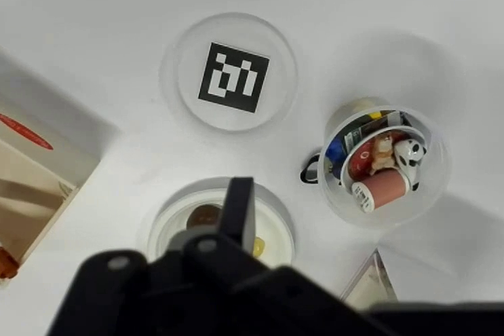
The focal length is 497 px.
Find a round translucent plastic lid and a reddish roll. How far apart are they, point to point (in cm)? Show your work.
Round translucent plastic lid: pixel (233, 75), depth ~ 46.8 cm
Reddish roll: pixel (386, 188), depth ~ 43.3 cm
Gap across the image ~ 17.2 cm
Depth gap = 46.8 - 43.3 = 3.5 cm
Distance = sqrt(gap across the image**2 + depth gap**2) = sqrt(17.2**2 + 3.5**2) = 17.6 cm
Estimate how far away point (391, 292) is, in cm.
46.9
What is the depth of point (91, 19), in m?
0.441
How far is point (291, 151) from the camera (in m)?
0.500
